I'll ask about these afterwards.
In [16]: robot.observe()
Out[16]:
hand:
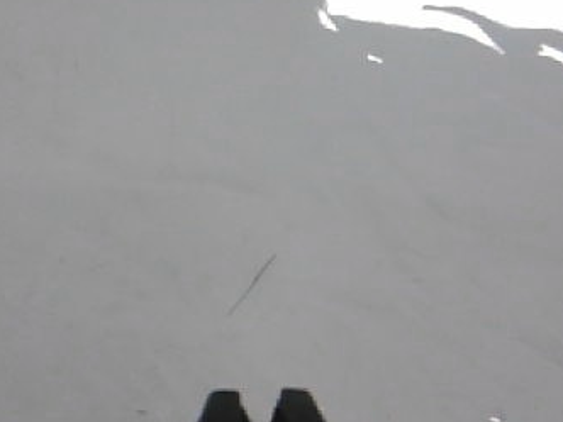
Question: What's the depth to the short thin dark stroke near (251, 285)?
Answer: About 7.7 inches.

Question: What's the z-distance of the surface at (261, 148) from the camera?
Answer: About 7.9 inches.

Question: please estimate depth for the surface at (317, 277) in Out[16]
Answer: About 7.8 inches.

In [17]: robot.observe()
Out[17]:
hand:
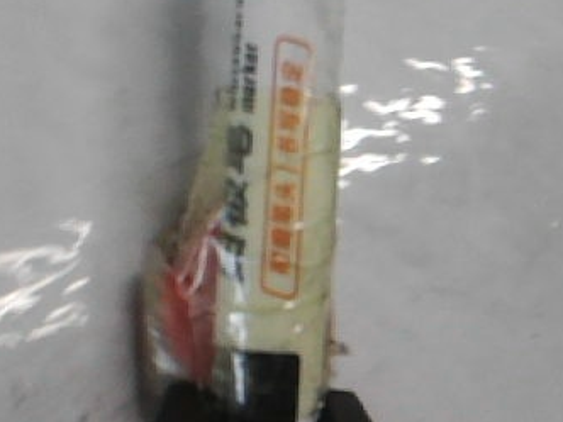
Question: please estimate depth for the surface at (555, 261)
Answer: About 7.1 inches.

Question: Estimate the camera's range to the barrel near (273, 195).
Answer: About 4.1 inches.

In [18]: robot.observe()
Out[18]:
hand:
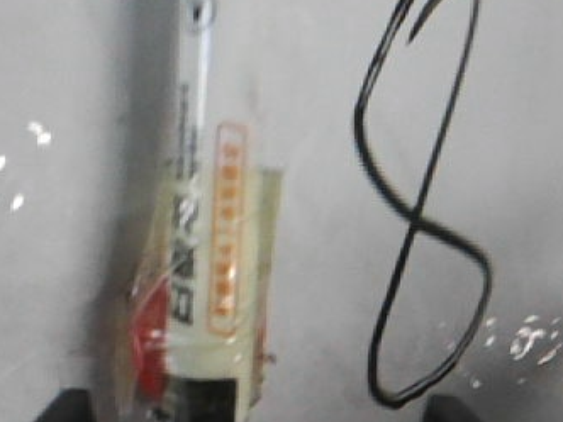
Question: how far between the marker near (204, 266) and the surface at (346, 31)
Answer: About 2.7 inches.

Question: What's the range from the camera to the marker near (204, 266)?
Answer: About 5.4 inches.

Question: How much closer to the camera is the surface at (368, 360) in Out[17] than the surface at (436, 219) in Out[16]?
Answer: 2.0 inches.

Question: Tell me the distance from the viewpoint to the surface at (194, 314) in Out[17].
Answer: About 4.6 inches.

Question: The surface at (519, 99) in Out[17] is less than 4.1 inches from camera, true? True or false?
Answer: False.

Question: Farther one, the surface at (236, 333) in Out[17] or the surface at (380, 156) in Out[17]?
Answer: The surface at (380, 156) in Out[17].

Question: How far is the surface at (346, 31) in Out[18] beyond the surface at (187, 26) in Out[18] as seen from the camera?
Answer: About 1.7 inches.

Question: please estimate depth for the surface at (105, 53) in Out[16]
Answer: About 8.0 inches.

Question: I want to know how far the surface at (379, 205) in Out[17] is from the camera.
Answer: About 6.2 inches.

